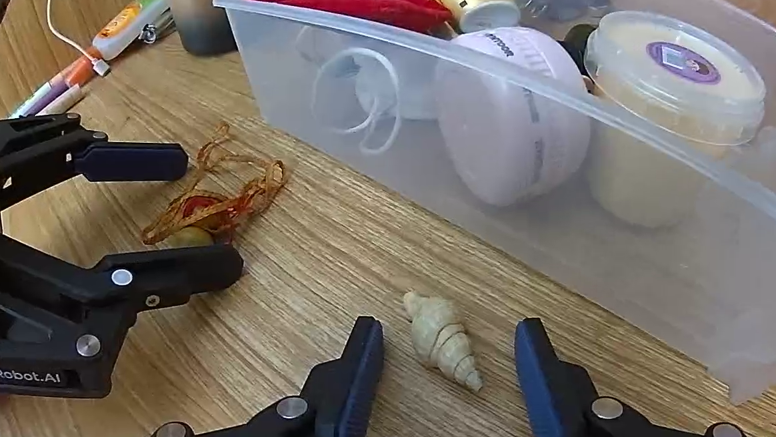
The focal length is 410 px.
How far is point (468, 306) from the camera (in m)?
0.14
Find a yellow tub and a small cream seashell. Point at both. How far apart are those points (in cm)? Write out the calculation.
Yellow tub: at (675, 79), depth ≈ 11.0 cm
Small cream seashell: at (443, 339), depth ≈ 11.6 cm
Difference in the image plane ≈ 10.8 cm
Depth difference = 11.6 - 11.0 = 0.6 cm
Straight-line distance = √(difference in the image plane² + depth difference²) = √(10.8² + 0.6²) = 10.8 cm
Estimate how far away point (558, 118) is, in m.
0.09
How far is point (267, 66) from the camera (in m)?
0.16
